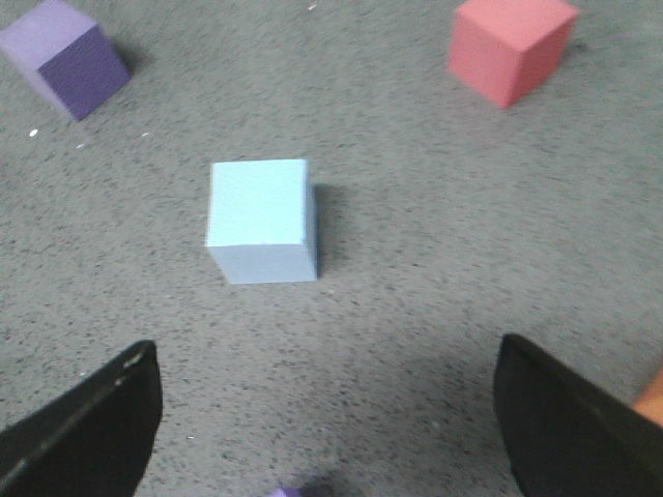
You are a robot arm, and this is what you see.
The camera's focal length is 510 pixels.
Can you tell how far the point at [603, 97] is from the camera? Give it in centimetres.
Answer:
40.1 centimetres
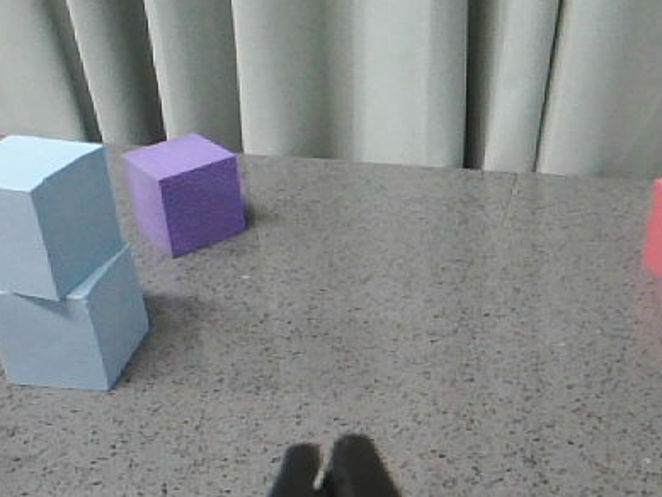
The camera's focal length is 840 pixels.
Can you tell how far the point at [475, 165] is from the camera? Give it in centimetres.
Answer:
70.2 centimetres
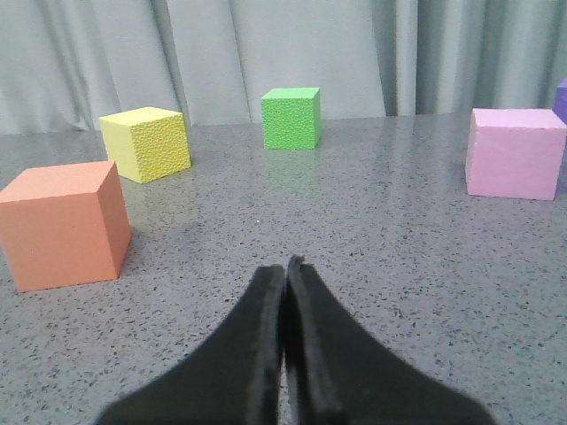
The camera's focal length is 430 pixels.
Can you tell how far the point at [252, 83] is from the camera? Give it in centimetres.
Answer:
62.6 centimetres
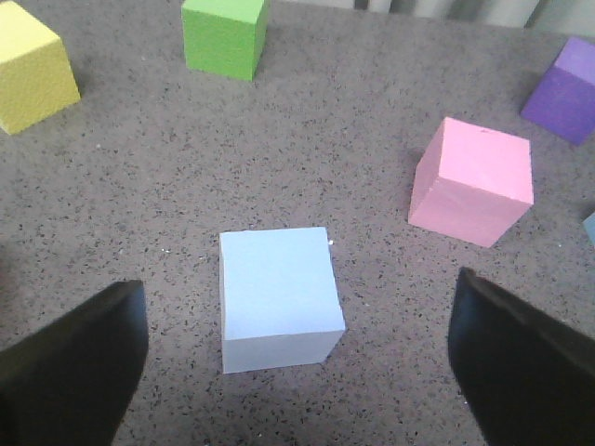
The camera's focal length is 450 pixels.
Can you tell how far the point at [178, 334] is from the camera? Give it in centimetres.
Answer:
27.5 centimetres
